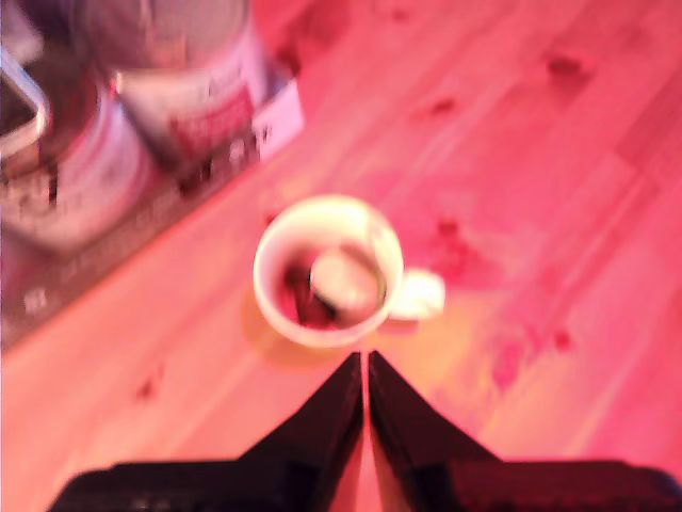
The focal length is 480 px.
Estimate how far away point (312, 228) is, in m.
0.29
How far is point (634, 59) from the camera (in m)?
0.41
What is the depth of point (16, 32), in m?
0.26
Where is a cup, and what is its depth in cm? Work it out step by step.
Pixel: (321, 223)
Edge pixels: (254, 296), (400, 247)
Apparent span = sqrt((400 - 254)^2 + (296 - 247)^2) = 154 px
Physical span ≈ 8.4 cm
Distance = focal length * physical span / apparent span = 480 * 8.4 / 154 = 26.2 cm
